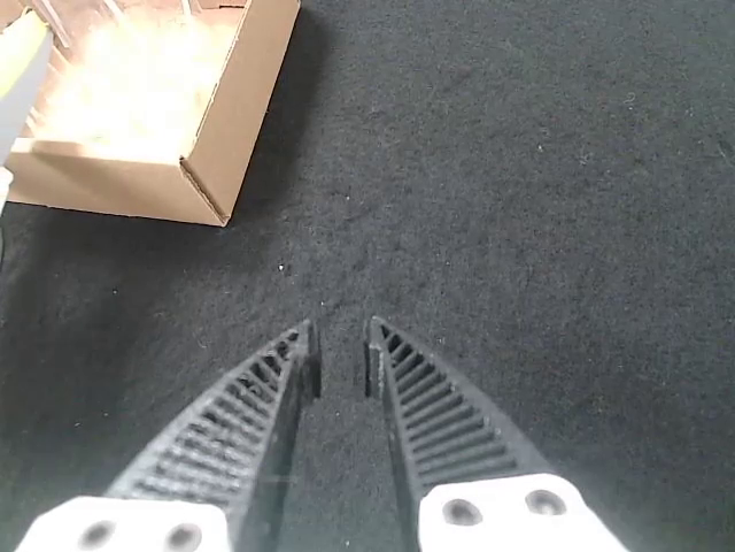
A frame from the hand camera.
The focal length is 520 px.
Give me the range from the camera to the box at (247, 104). 258 mm
Need the closer of pixel (713, 409) and pixel (624, 102) to the camera. Pixel (713, 409)
Does pixel (307, 470) sit beyond the 100 mm mark from the camera? Yes or no? Yes
If you measured straight from pixel (624, 102) to the box at (247, 104) with a ruler, what would you get? 184 mm
Tell me the depth offset from pixel (592, 235) to pixel (60, 227). 42 mm
how far away is pixel (28, 270) from the camera in this shot 257 mm
Say the depth of pixel (380, 84). 278 mm
